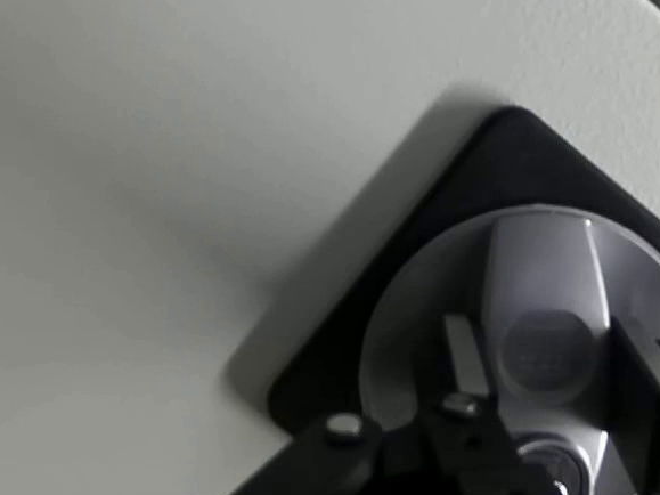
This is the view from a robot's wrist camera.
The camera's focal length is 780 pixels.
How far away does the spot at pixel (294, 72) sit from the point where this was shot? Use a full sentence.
From where the picture was taken, the spot at pixel (294, 72) is about 6.3 in away.
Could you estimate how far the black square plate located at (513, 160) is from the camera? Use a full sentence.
From where the picture was taken, the black square plate located at (513, 160) is about 6.2 in away.
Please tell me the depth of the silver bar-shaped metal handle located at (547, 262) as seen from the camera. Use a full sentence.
The picture puts the silver bar-shaped metal handle located at (547, 262) at a depth of 6.1 in.
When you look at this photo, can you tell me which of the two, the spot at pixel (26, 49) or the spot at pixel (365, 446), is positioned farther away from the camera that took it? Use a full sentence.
Between the spot at pixel (26, 49) and the spot at pixel (365, 446), the more distant from the lens is the spot at pixel (26, 49).
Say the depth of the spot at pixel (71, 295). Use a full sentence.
From the viewpoint of this photo, the spot at pixel (71, 295) is 6.8 in away.
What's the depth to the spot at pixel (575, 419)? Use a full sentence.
In this image, the depth of the spot at pixel (575, 419) is roughly 6.1 in.
